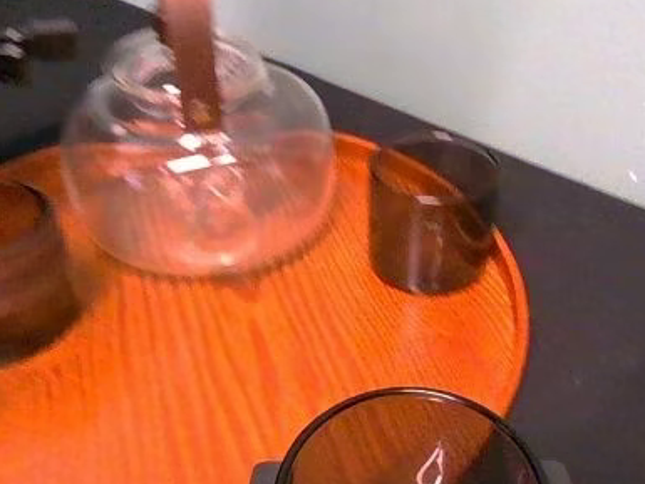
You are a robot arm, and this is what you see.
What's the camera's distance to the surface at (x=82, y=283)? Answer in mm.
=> It's roughly 351 mm from the lens.
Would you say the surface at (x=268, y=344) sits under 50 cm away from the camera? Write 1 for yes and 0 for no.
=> 1
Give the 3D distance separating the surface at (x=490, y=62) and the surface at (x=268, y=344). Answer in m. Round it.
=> Best guess: 0.27 m.
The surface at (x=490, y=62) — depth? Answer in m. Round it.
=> Its depth is about 0.46 m.
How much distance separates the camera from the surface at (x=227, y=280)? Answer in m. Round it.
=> It's roughly 0.35 m from the lens.
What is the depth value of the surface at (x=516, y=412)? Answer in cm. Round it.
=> Close to 27 cm.
